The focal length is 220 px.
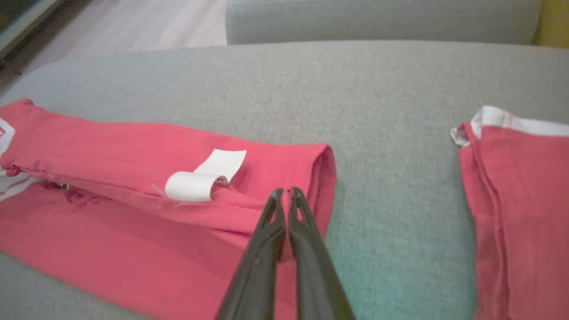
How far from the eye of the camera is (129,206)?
7.11 inches

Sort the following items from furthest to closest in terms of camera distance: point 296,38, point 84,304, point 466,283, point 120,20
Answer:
point 120,20, point 296,38, point 84,304, point 466,283

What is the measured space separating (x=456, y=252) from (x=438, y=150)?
0.242 feet

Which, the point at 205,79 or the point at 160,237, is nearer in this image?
the point at 160,237

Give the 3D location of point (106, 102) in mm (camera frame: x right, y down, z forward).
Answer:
(-230, -97, 274)

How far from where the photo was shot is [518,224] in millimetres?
99

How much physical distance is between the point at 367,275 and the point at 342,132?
0.356 feet

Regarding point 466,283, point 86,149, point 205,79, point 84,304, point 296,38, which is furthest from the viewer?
point 296,38

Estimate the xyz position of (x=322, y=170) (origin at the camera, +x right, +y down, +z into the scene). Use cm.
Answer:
(2.6, -0.5, 15.4)

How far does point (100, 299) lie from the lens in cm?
16.1

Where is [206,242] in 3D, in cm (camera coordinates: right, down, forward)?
(-5.6, 4.6, 15.5)

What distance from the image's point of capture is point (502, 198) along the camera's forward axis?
0.106 meters

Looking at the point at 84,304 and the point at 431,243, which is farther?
the point at 84,304

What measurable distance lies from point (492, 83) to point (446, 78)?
39 millimetres

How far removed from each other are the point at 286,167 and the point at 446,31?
1.231 feet

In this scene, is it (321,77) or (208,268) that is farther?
(321,77)

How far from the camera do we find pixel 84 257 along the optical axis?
17.0 centimetres

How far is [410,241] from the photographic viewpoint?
137mm

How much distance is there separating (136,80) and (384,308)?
0.366m

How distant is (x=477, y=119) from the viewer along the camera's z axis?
142 millimetres

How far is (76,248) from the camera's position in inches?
6.87

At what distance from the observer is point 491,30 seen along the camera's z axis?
12.33 inches
